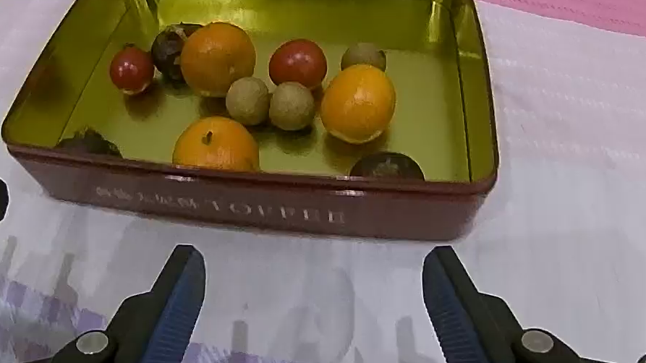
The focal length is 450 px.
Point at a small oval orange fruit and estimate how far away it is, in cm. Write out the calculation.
Position in the image: (357, 107)
Edges: (340, 138), (377, 68)
Span in the image = √((377 - 340)² + (138 - 68)²) = 79 px
Actual span ≈ 3.8 cm
Depth = focal length · actual span / span in the image = 450 · 3.8 / 79 = 21.6 cm
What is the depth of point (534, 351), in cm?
6.9
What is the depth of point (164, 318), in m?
0.084
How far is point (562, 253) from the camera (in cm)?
18.8
